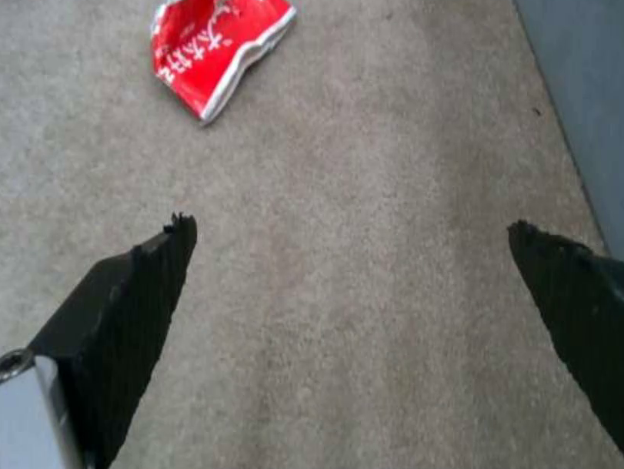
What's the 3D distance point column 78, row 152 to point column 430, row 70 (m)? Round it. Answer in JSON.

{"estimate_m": 0.33}

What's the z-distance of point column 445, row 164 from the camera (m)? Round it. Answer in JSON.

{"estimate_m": 0.32}

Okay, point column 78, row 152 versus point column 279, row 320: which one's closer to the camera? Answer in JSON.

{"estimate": "point column 279, row 320"}

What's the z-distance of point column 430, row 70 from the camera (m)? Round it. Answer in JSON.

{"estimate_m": 0.39}

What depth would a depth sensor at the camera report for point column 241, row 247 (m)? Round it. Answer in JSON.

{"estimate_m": 0.27}

